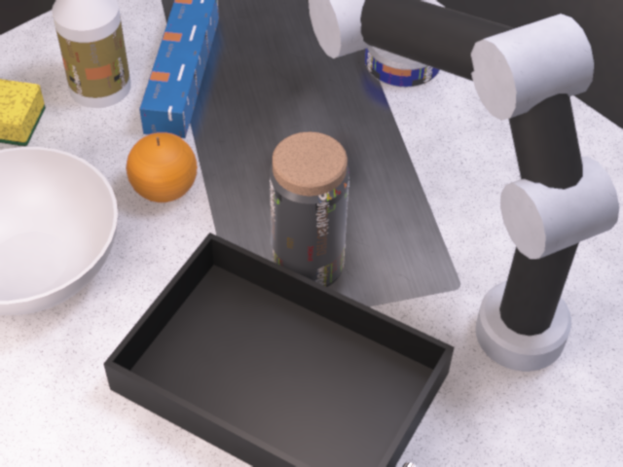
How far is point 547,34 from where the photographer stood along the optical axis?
76.8 centimetres

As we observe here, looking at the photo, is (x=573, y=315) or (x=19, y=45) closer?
(x=573, y=315)

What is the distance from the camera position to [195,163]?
3.393 ft

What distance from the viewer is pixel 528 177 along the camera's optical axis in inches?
31.63

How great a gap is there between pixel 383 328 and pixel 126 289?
0.800ft

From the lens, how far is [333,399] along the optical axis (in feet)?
3.007

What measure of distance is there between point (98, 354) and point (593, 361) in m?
0.439

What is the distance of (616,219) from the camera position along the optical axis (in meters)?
0.813

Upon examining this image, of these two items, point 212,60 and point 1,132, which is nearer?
point 1,132

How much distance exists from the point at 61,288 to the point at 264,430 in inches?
8.29

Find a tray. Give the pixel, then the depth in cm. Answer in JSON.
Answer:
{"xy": [277, 365], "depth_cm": 93.7}

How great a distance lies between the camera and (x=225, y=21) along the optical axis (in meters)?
1.225

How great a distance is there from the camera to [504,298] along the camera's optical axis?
91.5 centimetres

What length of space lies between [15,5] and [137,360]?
1754 mm

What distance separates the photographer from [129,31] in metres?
1.213

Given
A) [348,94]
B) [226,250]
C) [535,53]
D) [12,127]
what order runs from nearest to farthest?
1. [535,53]
2. [226,250]
3. [12,127]
4. [348,94]

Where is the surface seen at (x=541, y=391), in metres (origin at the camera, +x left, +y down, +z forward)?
(-0.200, 0.138, 0.928)

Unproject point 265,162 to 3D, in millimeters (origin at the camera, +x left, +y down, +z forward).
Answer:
(47, -72, 1090)
